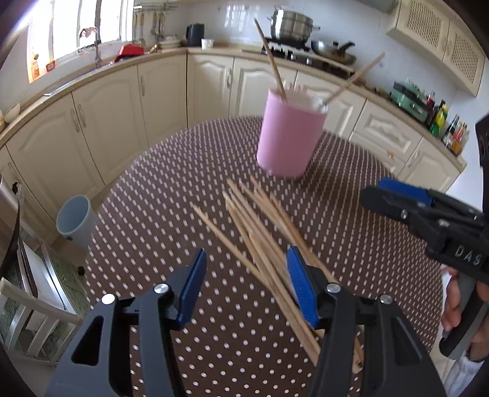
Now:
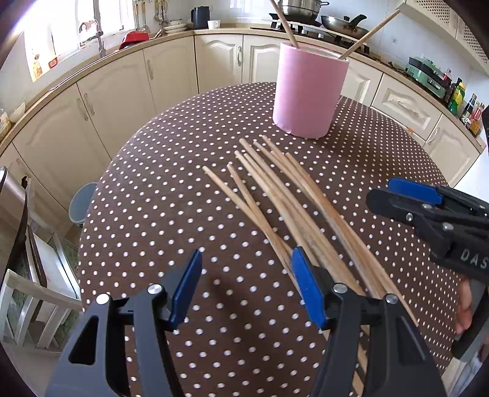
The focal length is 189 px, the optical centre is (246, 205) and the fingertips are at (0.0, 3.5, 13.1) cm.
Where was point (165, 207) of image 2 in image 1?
[164, 239]
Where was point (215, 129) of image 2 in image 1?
[205, 167]
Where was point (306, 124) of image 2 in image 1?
[286, 166]
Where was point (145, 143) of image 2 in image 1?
[144, 177]
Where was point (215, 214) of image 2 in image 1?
[207, 248]
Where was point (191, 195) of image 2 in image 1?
[186, 230]
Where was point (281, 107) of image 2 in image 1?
[264, 151]
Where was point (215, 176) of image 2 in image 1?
[206, 215]
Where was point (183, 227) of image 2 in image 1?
[180, 257]
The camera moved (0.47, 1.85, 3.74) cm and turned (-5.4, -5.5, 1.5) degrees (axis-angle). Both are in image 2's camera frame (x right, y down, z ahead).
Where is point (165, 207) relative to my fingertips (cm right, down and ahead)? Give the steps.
In image 1: (164, 239)
Lens distortion: too large to triangulate
Depth ≈ 15.5 cm
Right of the camera ≈ -7.1 cm
Down from the camera ≈ 0.2 cm
From the fingertips = (right, down, depth) - fingertips = (-7.1, 0.2, 15.5) - (0.0, 3.5, 13.1) = (-7.1, -3.3, 2.4) cm
Between the fingers? no
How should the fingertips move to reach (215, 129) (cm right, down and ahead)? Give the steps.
In image 1: (205, 167)
Lens distortion: too large to triangulate
Depth ≈ 21.9 cm
Right of the camera ≈ -3.8 cm
Down from the camera ≈ -9.4 cm
From the fingertips = (right, down, depth) - fingertips = (-3.8, -9.4, 21.9) - (0.0, 3.5, 13.1) = (-3.8, -12.9, 8.8) cm
Between the fingers? no
